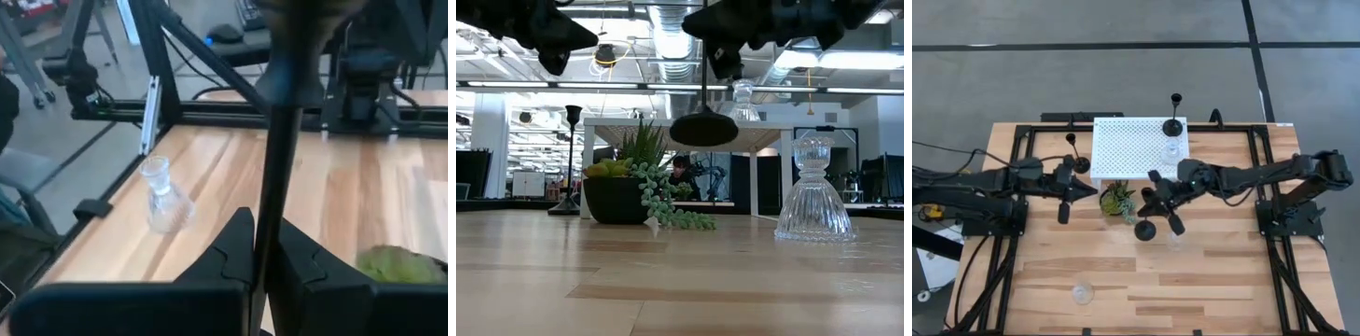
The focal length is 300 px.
Comparing the point at [140, 219] and the point at [72, 187], the more distant object is the point at [72, 187].
In camera coordinates, the small cup at [170, 207] has a depth of 403 millimetres.
Weighing the point at [123, 49] against the point at [436, 204] for camera distance, the nearer is the point at [436, 204].
Between the point at [217, 238] and the point at [25, 155], the nearer to the camera turns out to be the point at [217, 238].
In camera coordinates, the point at [264, 87] has a depth of 61 millimetres.
The direct distance between the small cup at [170, 207] and the point at [264, 87] works out to 357 millimetres.
The direct distance between the point at [217, 238] and the point at [123, 49] works out to 3667 millimetres.
